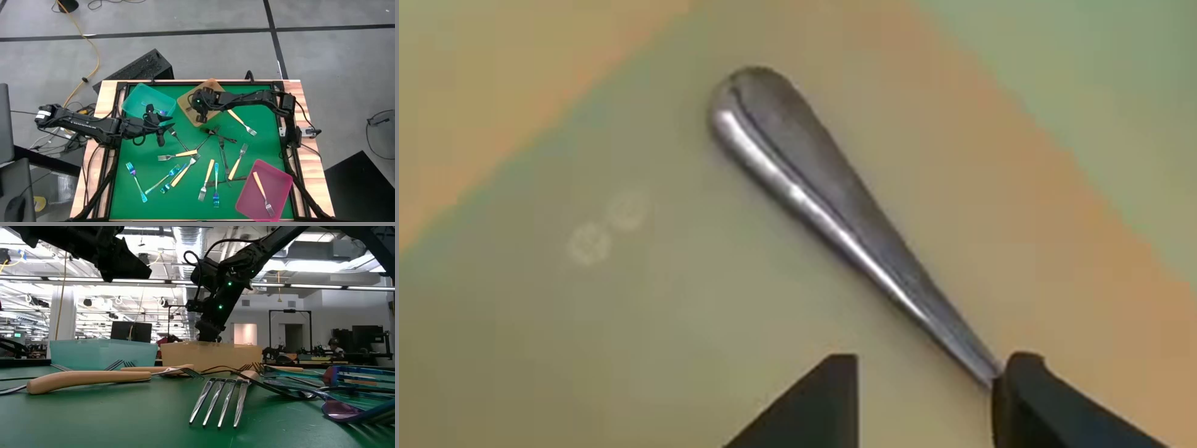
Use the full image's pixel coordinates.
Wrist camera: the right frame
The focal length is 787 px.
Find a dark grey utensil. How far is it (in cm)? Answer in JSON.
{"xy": [831, 208], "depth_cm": 17.6}
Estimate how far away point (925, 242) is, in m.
0.188
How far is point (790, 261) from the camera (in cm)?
17.6
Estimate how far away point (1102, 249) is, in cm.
20.5
